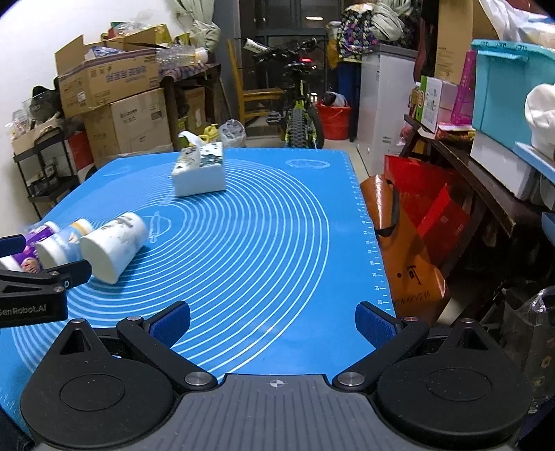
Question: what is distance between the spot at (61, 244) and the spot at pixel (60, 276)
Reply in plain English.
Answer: It's about 183 mm.

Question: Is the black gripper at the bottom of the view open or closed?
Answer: It is open.

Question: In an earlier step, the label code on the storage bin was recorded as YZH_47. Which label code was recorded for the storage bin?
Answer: The label code recorded for the storage bin was YZH_47.

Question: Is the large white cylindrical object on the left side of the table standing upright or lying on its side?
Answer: The white cylindrical object is lying on its side.

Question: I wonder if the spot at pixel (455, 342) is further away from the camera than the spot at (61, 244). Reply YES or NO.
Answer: NO.

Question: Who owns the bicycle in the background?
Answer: The photo does not show its owner.

